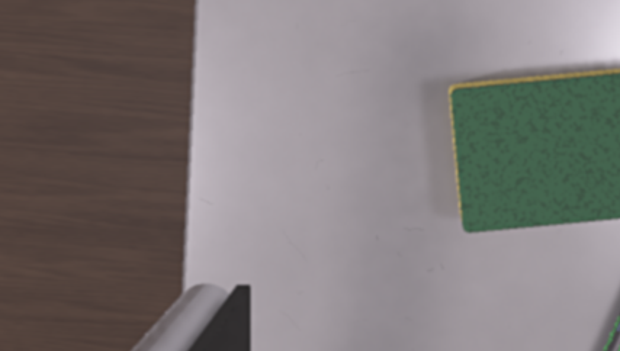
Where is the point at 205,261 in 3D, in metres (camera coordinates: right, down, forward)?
(-0.054, 0.046, 0.448)

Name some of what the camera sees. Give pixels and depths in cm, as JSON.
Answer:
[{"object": "sponge", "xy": [568, 148], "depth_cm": 38.1}]

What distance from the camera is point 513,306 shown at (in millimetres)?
431

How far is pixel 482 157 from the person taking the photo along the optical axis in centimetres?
38.7

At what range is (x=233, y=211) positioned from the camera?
17.35 inches

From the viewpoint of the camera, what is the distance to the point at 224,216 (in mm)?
442

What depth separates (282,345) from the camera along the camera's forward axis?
1.482ft

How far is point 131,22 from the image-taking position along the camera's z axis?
1.353 meters

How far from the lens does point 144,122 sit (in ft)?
4.535

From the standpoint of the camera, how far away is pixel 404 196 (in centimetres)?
42.7
